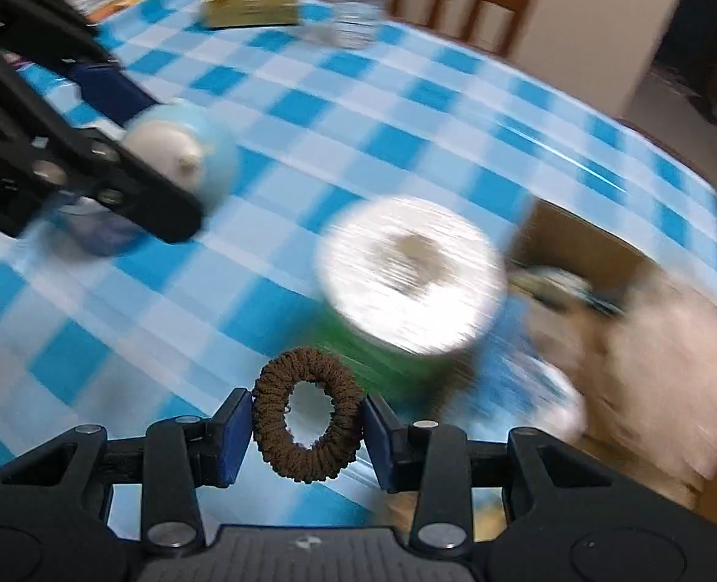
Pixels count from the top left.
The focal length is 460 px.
**What's the 3D distance the toy @ column 186, row 158 to the brown hair scrunchie @ column 307, row 422 (cm)? Just the number.**
20.6

**Which sits further from the lens, the brown hair scrunchie @ column 307, row 422 or the toy @ column 186, row 158?**
brown hair scrunchie

**Give me the direct distance from point column 343, row 66 to point column 517, row 450. [cm] Just the number.**
51.1

**Estimate depth: point column 56, row 175. [cm] Just the number.**
7.5

**Give me the range from the camera to point column 693, row 381. [cm] Just the number.**
21.0

